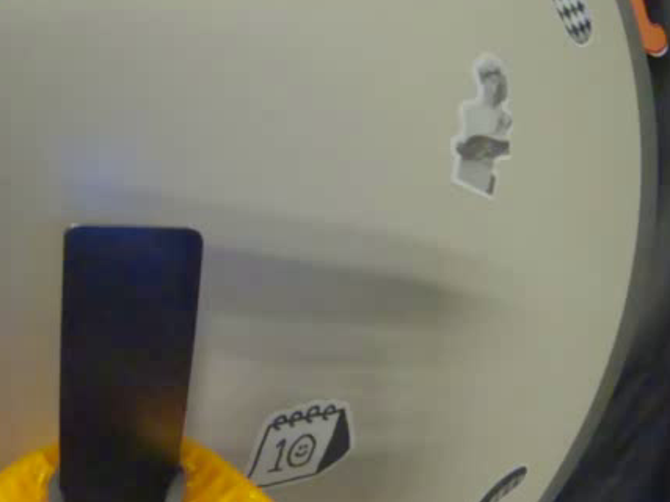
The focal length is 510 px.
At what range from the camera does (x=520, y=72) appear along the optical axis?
0.671ft

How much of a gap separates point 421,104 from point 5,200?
144mm

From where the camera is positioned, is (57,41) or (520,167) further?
(520,167)

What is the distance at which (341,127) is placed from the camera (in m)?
0.165

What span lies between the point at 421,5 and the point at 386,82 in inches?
1.72

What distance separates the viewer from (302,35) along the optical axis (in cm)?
15.5

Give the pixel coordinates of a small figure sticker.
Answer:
[484,124]

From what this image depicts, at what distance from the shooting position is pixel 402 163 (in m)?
0.179

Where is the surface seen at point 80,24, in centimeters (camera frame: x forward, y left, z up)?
(12.0, 6.6, 7.6)

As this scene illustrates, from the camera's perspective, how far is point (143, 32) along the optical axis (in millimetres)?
130

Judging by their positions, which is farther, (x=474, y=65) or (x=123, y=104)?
(x=474, y=65)

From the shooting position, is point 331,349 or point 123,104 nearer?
point 123,104

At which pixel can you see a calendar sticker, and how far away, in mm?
(300, 443), 177 mm

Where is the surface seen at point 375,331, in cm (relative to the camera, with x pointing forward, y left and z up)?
(18.4, -1.6, -3.2)

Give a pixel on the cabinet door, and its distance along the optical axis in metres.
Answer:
[300,176], 0.160 metres

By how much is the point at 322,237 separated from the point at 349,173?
0.026m

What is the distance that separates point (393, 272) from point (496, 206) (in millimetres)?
59

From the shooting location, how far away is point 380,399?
19.1 cm

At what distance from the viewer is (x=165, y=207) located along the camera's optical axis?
13.9 centimetres

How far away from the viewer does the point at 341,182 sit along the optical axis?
16.8 centimetres
